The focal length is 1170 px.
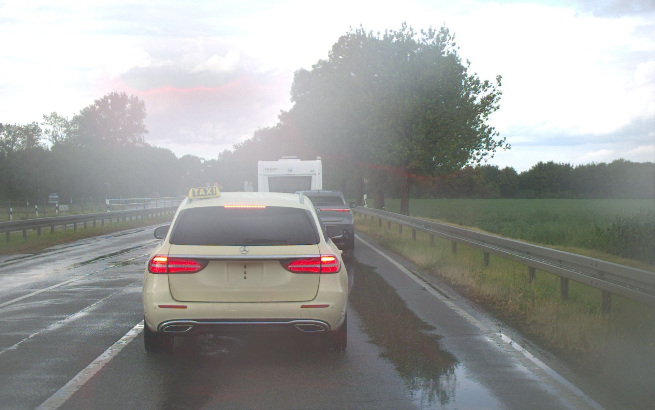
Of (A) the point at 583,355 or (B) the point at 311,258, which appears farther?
(A) the point at 583,355

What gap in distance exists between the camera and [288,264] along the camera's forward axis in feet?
31.8

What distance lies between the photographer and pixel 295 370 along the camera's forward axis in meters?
9.65

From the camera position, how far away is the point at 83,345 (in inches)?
454

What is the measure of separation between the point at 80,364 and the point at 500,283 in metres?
8.32

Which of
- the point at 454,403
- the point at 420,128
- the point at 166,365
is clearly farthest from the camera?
the point at 420,128

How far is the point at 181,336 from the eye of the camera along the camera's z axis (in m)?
9.57

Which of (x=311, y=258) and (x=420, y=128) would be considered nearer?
(x=311, y=258)

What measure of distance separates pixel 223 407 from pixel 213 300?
93 centimetres

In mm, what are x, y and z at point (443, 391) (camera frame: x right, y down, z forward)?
(885, 1418, 8782)

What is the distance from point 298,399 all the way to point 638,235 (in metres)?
31.4

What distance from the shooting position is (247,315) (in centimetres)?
957

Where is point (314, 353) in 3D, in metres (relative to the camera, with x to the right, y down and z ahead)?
(-0.10, 1.33, 10.26)

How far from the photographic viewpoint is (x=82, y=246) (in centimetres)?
4324

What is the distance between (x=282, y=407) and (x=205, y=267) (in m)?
1.88

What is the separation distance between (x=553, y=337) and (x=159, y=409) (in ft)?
15.6

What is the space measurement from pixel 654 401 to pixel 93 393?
406 cm

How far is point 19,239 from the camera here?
3525cm

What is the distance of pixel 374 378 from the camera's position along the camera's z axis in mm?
9370

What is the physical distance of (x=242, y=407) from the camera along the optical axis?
26.8 ft

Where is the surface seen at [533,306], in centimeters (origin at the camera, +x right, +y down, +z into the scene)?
(245, 124, 1373)

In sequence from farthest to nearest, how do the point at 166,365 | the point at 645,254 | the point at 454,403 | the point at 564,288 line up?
1. the point at 645,254
2. the point at 564,288
3. the point at 166,365
4. the point at 454,403
